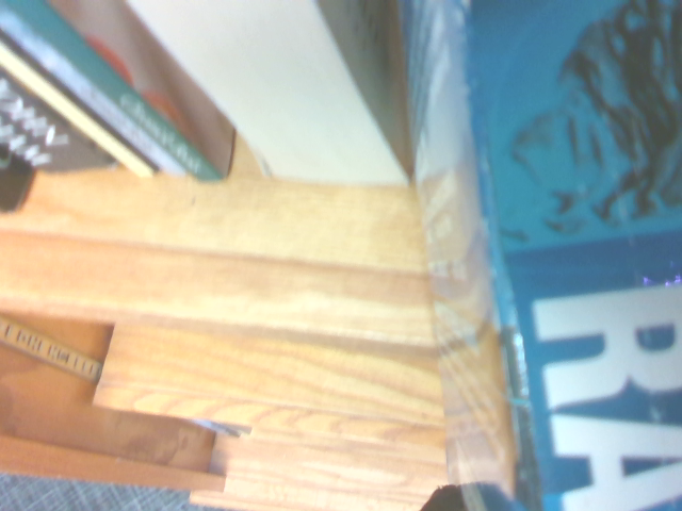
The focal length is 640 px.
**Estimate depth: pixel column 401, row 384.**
48.3 centimeters

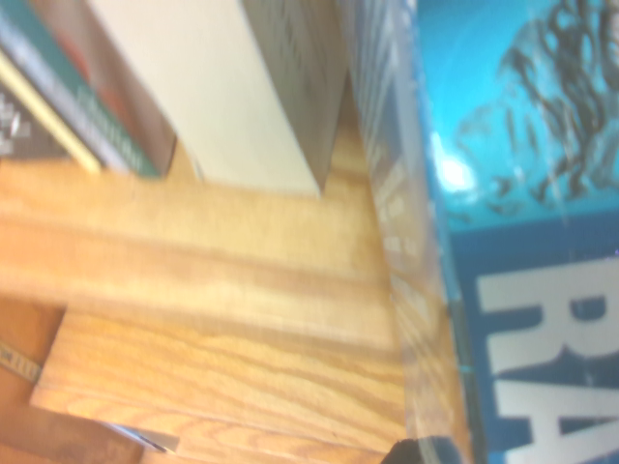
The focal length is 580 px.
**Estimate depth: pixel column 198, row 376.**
49.4 centimeters

